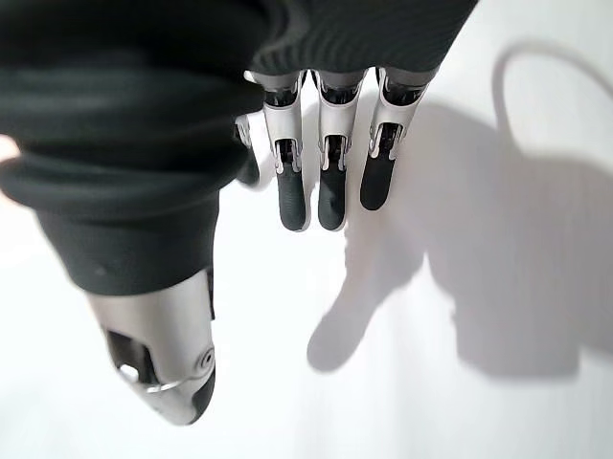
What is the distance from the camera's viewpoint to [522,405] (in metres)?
0.153

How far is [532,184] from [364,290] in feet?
0.359

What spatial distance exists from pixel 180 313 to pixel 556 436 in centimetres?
19.5

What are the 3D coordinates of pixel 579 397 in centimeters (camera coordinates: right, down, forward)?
(14.5, 7.7, 15.0)

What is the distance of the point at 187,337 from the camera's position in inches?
2.78

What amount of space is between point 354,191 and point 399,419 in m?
0.125

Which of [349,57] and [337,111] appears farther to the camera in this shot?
[337,111]

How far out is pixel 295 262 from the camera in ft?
0.573

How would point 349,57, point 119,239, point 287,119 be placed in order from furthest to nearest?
point 287,119, point 349,57, point 119,239

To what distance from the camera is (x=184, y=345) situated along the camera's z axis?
0.233 ft

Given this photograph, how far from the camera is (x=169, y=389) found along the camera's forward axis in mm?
75

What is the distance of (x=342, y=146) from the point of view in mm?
153

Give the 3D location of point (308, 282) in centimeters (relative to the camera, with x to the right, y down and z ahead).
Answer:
(1.0, 2.2, 17.2)

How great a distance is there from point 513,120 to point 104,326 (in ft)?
0.711

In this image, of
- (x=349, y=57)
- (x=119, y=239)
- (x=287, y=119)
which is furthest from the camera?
(x=287, y=119)

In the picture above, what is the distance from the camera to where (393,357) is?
16.2cm

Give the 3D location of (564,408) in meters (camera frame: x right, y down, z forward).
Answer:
(0.137, 0.083, 0.150)

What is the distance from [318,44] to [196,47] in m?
0.034

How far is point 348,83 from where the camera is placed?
12.0 cm

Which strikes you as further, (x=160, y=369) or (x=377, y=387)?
(x=377, y=387)

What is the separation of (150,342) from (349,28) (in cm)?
8.0

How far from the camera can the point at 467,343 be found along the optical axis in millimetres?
160

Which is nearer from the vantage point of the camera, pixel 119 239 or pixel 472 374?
pixel 119 239
